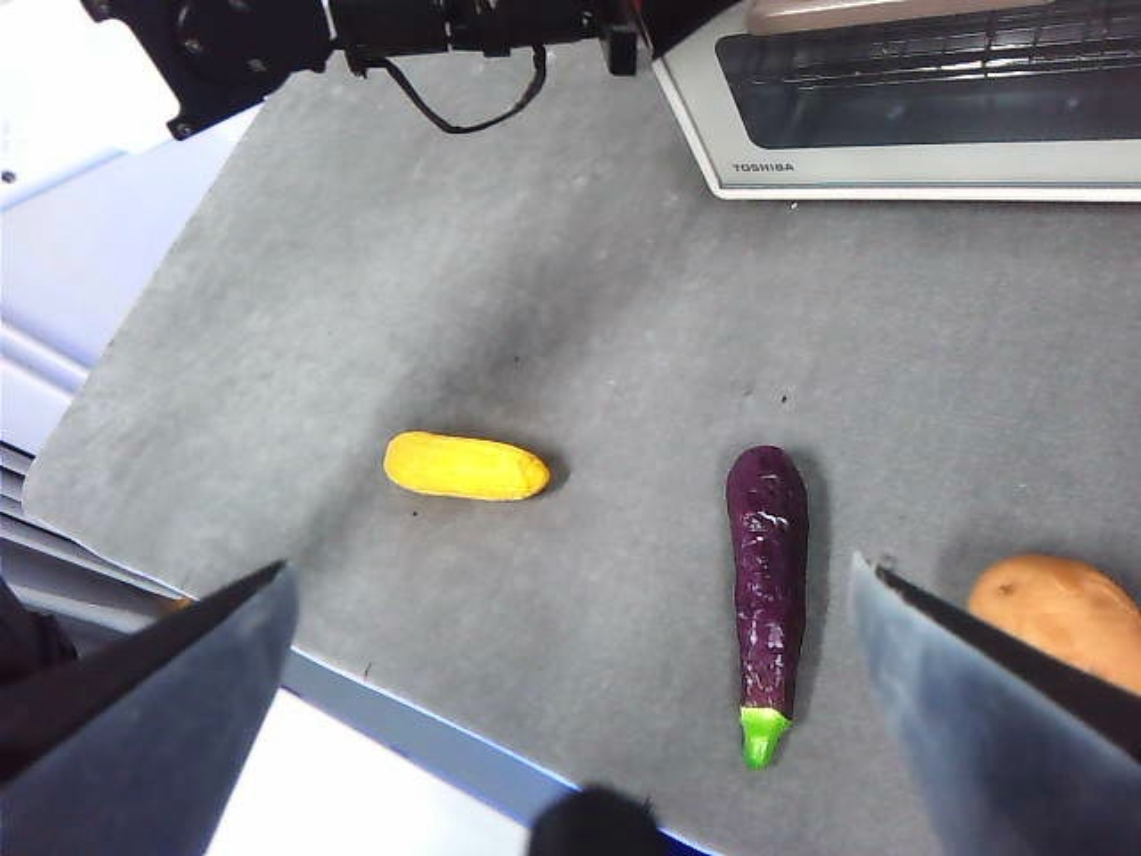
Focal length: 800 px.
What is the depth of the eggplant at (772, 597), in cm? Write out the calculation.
Physical span ≈ 15.1 cm
Edges: (763, 446), (781, 732)
Apparent span = √((781 − 763)² + (732 − 446)²) = 287 px
Distance from the camera = focal length × physical span / apparent span = 800 × 15.1 / 287 = 42.1 cm
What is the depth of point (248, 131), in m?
0.98
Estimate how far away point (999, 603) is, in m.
0.35
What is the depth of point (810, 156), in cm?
49.9
